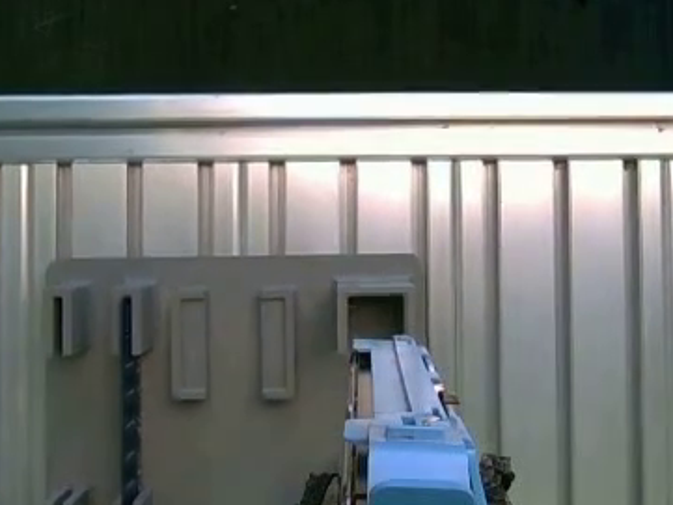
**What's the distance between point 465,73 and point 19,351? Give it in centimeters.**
Roughly 95.5 cm in a straight line.

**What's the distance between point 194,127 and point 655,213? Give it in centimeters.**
Roughly 26.2 cm in a straight line.

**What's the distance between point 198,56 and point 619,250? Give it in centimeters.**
Roughly 94.7 cm in a straight line.

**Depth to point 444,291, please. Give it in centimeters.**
The depth is 41.1 cm.

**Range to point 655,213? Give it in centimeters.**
Depth: 40.9 cm.

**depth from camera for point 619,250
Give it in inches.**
16.1 in.

